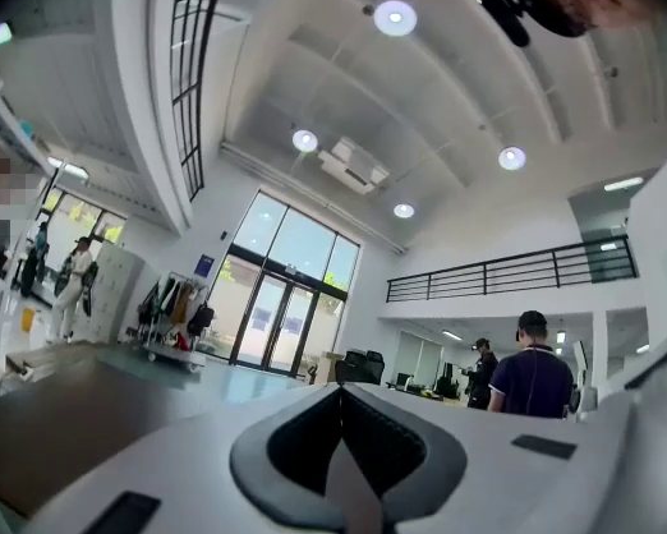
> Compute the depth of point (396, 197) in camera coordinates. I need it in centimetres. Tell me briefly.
The estimated depth of point (396, 197) from the camera is 600.9cm.
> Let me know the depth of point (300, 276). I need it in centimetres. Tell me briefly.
The distance between the lens and point (300, 276) is 525.4cm.
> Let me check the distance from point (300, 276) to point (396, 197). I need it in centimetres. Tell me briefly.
The vector from point (300, 276) to point (396, 197) has a length of 395.8cm.
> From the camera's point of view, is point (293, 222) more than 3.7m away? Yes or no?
Yes
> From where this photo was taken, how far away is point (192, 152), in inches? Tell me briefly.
Along the camera's viewing axis, point (192, 152) is 110.7in out.
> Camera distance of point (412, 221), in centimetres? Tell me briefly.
The range from the camera to point (412, 221) is 675.7cm.
